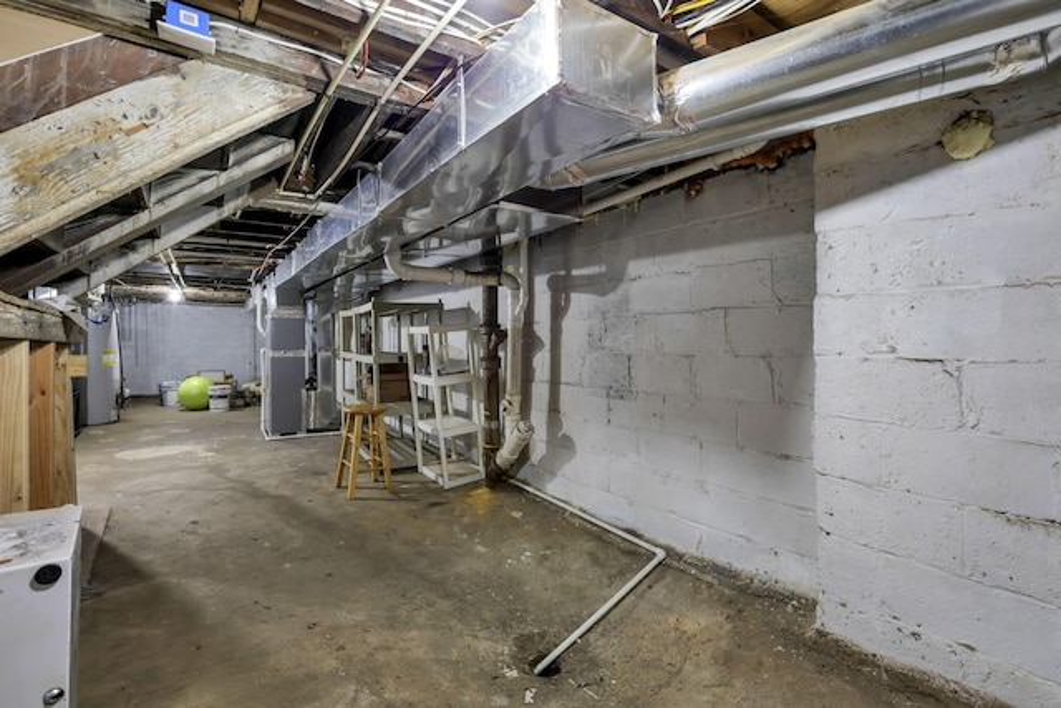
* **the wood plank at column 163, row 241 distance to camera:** 10.3 feet
